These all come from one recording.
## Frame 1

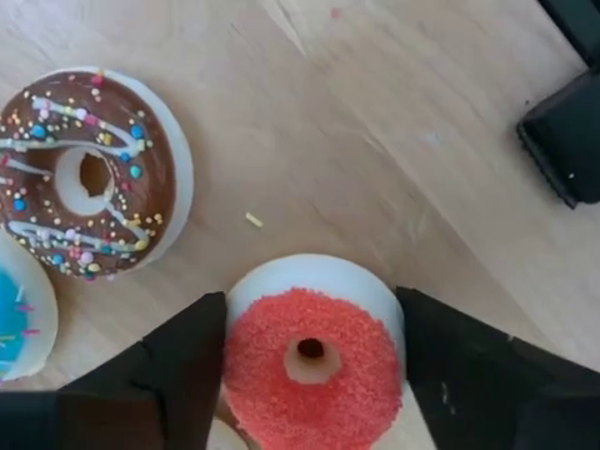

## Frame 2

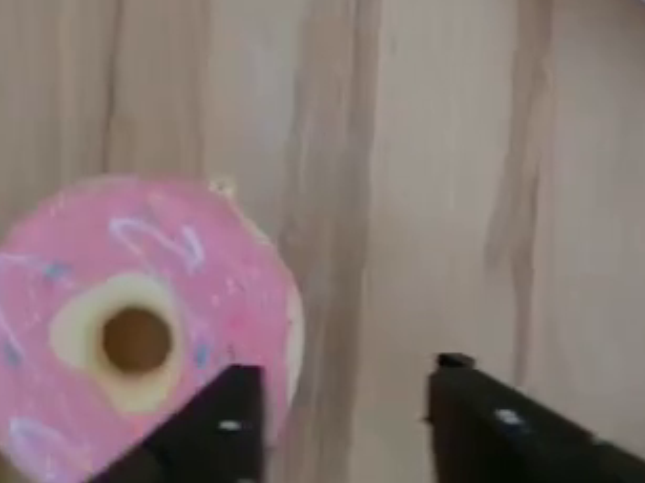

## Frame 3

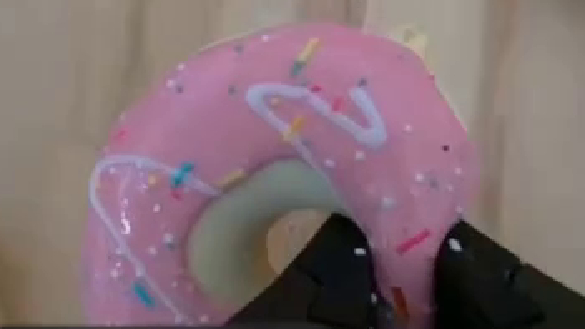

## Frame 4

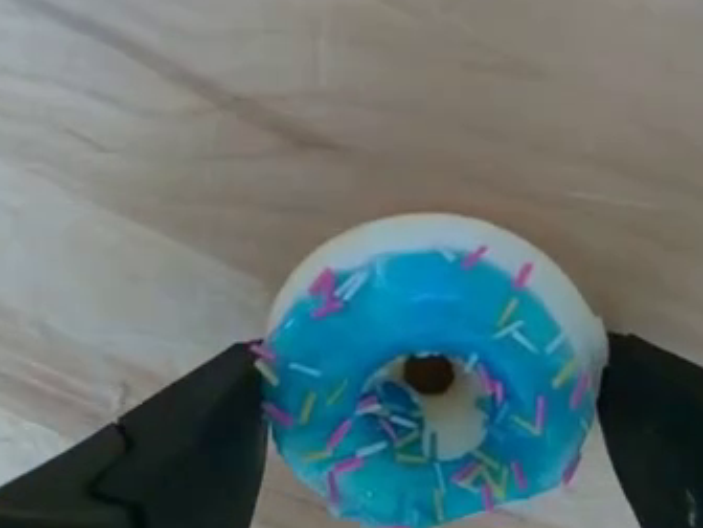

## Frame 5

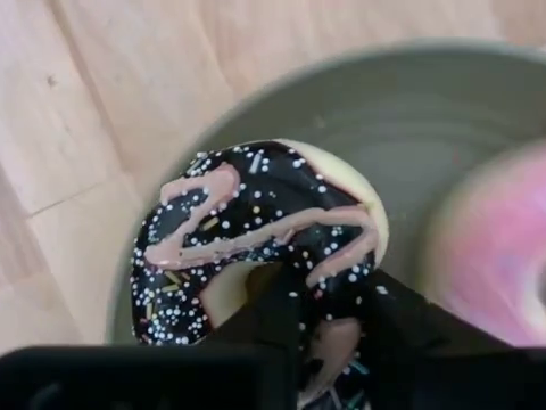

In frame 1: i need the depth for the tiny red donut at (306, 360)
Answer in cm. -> 9.8 centimetres
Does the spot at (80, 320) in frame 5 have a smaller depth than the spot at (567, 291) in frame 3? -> Nope
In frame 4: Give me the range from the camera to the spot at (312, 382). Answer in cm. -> 9.7 centimetres
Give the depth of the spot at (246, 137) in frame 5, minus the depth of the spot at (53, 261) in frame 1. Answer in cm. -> 4.4 centimetres
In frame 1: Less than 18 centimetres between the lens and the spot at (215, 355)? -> Yep
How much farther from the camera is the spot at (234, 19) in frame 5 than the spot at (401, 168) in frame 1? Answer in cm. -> 3.1 centimetres
